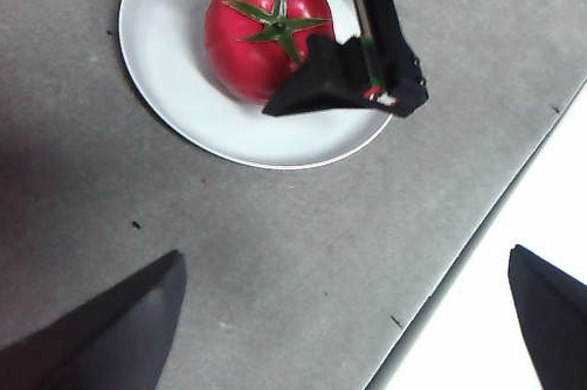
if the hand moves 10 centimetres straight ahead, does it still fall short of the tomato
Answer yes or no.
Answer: Yes
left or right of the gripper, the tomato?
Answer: Left
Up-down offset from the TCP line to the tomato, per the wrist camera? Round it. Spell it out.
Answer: Up: three centimetres
